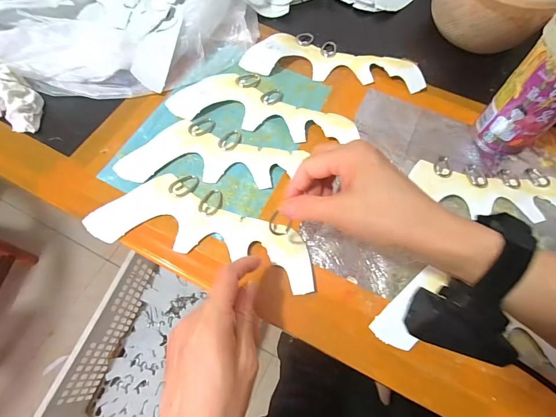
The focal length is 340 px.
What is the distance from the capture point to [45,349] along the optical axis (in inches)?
38.45

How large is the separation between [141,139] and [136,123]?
0.02 meters

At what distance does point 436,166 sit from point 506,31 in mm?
191

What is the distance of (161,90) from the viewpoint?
41.0 cm

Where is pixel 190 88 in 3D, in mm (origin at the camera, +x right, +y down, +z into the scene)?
(-107, -147, 414)

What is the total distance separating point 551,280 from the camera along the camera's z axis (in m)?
0.21

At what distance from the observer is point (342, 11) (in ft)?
1.63

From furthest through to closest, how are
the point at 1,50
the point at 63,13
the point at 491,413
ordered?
the point at 63,13
the point at 1,50
the point at 491,413

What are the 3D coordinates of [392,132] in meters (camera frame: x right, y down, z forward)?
(0.136, -0.090, 0.402)

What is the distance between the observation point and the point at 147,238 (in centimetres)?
33.6

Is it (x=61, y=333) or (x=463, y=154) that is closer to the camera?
(x=463, y=154)

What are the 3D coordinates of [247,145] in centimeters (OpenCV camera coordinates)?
(-3.5, -7.2, 38.5)

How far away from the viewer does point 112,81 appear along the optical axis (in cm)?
41.3

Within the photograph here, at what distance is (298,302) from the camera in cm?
31.8

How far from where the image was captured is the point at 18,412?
3.021 feet

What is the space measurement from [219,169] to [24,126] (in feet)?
0.73

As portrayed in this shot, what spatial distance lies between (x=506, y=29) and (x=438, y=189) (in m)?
0.22

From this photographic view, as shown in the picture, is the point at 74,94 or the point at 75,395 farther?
the point at 75,395

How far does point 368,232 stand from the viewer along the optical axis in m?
0.24

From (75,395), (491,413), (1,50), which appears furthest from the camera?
(75,395)

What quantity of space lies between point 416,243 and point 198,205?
0.704 ft

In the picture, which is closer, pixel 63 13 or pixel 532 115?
pixel 532 115

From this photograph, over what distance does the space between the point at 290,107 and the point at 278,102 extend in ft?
0.06
